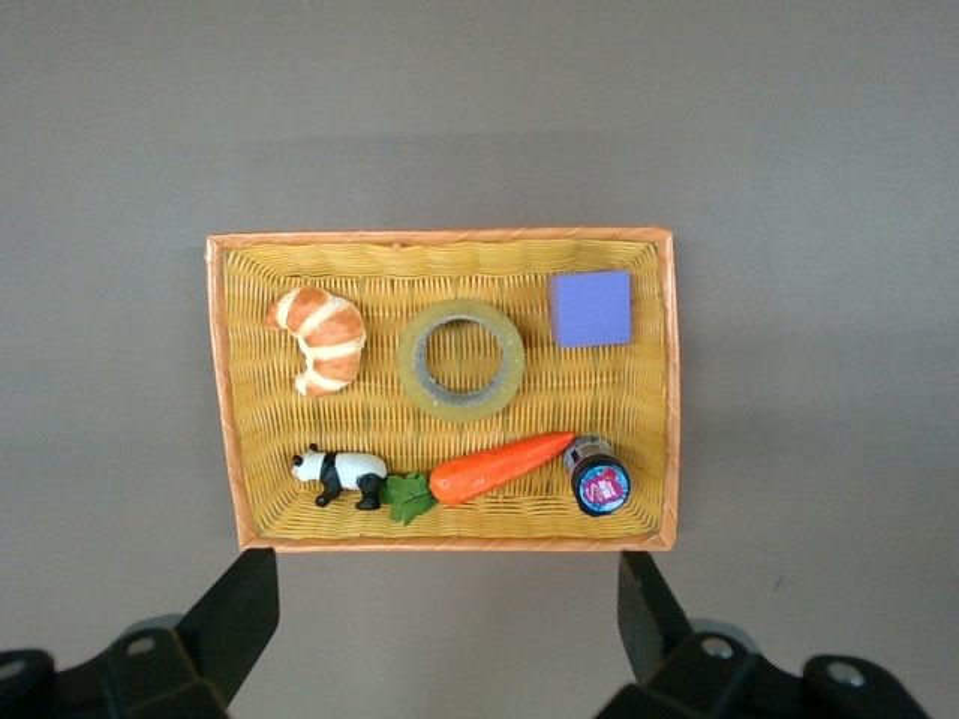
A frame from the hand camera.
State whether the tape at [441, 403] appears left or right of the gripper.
From what I can see, left.
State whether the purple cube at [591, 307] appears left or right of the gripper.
From what I can see, right.
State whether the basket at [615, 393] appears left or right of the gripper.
From what I can see, right.
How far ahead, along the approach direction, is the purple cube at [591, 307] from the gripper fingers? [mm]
Around 332 mm forward.
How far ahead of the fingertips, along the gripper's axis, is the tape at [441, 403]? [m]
The tape at [441, 403] is 0.355 m ahead.
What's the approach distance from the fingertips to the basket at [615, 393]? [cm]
About 39.5 cm, forward only.
